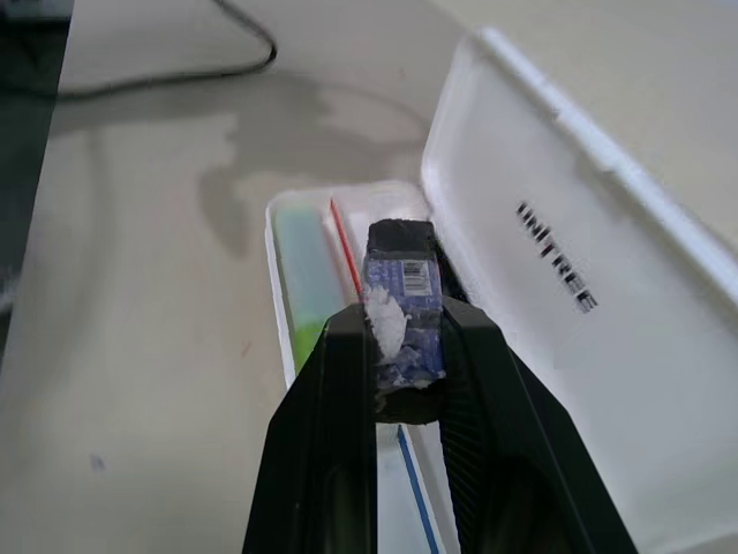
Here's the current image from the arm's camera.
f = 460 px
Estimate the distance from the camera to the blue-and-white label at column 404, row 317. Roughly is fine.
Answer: roughly 8 cm
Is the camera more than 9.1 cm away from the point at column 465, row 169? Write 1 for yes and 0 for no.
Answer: 1
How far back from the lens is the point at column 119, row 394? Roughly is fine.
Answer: roughly 18 cm
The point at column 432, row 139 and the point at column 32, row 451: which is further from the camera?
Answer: the point at column 432, row 139
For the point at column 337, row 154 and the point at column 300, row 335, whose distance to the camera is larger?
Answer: the point at column 337, row 154
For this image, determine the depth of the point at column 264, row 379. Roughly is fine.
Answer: roughly 19 cm
